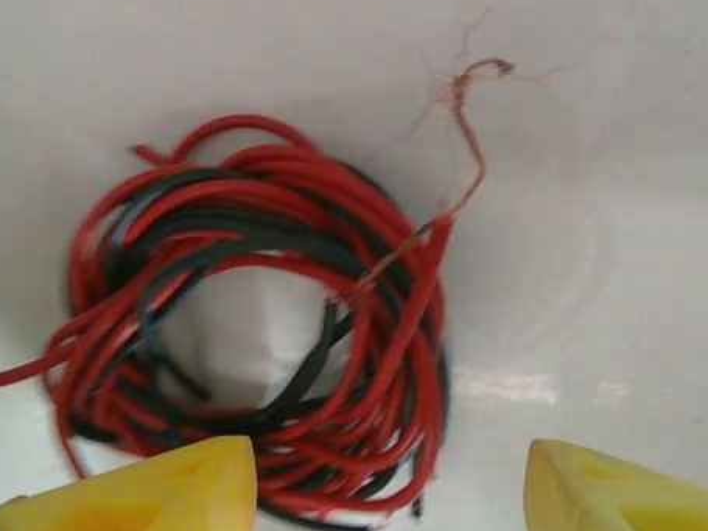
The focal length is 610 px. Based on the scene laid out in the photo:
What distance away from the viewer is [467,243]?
0.496ft

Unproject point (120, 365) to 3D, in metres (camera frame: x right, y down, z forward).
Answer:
(-0.058, 0.025, 0.155)

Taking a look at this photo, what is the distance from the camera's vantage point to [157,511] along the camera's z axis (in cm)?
7.2

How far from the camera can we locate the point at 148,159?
0.160m

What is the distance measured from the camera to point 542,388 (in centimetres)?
15.9

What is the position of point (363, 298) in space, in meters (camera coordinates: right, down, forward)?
(0.002, 0.007, 0.140)

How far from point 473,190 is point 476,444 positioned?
0.232ft

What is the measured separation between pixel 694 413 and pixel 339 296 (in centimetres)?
9.6

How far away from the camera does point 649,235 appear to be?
0.465ft

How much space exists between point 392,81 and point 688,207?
0.075 meters

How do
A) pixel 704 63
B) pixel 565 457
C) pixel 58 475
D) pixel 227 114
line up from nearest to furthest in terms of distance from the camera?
pixel 565 457
pixel 704 63
pixel 227 114
pixel 58 475

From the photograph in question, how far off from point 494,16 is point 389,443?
104 millimetres

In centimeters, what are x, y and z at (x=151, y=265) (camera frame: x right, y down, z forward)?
(-4.7, 0.0, 14.5)

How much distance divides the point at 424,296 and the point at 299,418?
0.051 metres

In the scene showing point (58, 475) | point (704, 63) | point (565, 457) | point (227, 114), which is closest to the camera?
point (565, 457)

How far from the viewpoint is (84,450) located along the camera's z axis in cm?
19.3

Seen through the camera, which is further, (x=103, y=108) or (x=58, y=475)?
(x=58, y=475)

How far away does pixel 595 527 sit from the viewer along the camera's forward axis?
0.066 meters

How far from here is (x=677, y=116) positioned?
0.133 metres

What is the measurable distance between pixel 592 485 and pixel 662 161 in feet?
0.296

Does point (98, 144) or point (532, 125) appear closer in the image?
point (532, 125)

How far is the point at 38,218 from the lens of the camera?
17.4 cm
